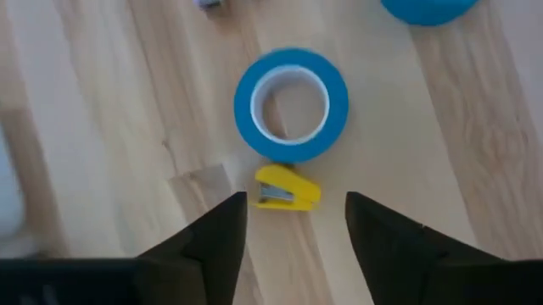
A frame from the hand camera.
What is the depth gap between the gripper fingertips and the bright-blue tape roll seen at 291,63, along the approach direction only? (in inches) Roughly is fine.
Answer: 2 inches or so.
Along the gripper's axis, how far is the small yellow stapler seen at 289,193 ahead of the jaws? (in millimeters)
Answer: 42 millimeters ahead.
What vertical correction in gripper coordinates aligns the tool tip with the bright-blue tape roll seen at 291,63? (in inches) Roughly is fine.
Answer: Move the gripper 2 inches up.
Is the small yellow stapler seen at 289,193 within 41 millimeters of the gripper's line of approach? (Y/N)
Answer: Y
